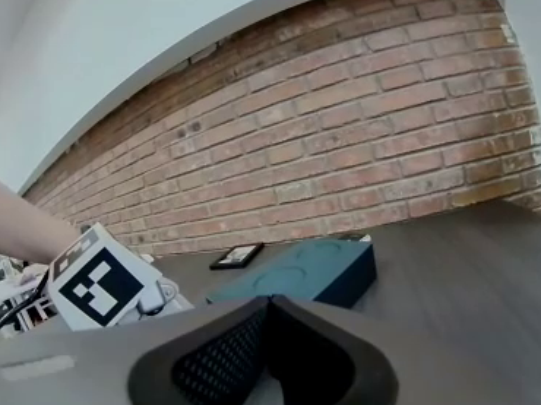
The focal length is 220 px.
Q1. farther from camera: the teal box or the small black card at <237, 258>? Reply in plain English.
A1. Farther: the small black card

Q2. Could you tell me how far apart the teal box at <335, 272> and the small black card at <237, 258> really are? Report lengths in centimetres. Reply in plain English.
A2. Around 38.5 cm, point to point.

